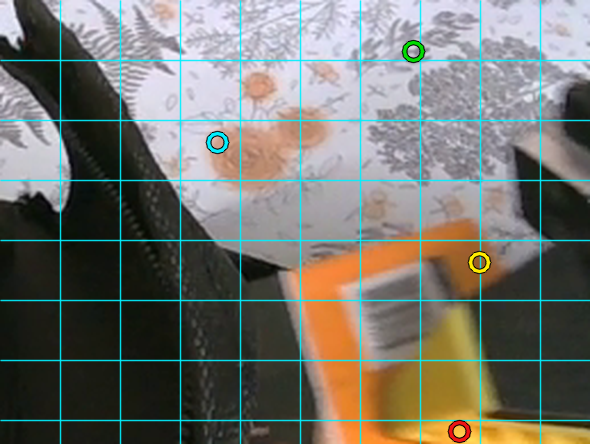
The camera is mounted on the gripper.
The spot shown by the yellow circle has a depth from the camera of 11.3 inches.
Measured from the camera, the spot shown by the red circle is 9.2 inches away.
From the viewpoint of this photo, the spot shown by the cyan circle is 20.5 inches away.
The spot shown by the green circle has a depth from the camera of 23.5 inches.
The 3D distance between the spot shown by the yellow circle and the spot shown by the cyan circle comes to 10.3 inches.
